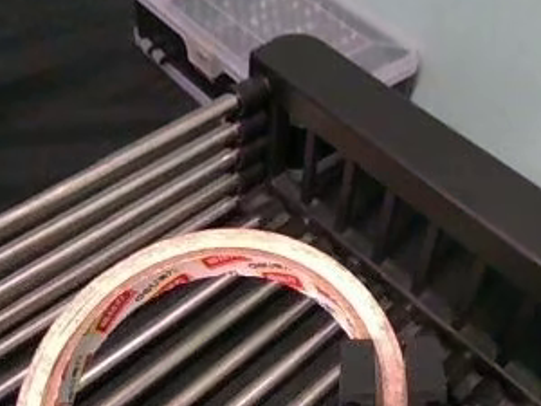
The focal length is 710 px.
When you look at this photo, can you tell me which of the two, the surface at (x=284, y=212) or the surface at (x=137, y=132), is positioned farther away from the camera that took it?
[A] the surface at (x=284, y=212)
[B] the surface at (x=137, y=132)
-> [B]
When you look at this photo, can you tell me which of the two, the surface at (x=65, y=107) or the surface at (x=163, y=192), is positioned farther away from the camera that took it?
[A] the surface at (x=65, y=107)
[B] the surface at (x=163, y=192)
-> [A]
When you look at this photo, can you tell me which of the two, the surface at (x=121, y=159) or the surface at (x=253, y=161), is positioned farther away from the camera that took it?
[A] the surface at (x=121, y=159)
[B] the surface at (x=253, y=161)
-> [B]
